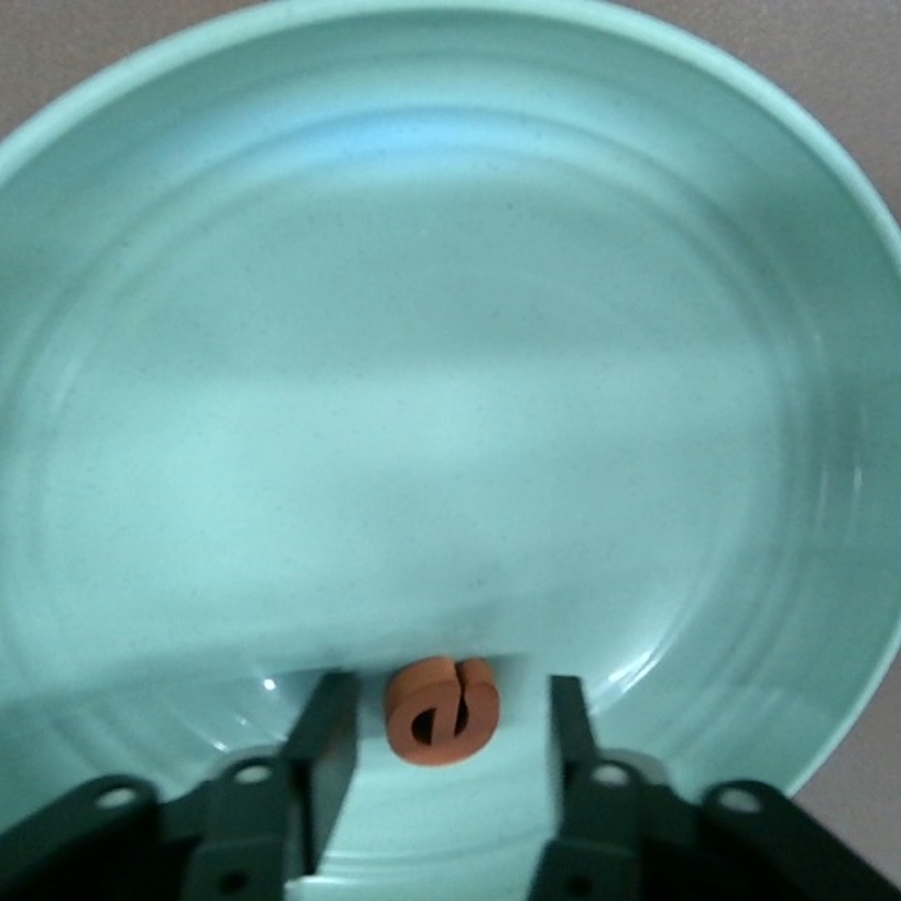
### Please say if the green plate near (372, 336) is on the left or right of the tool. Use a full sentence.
Compared with the jaws, the green plate is off to the left.

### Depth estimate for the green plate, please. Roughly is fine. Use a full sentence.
Looking through the camera, the green plate is about 13 centimeters away.

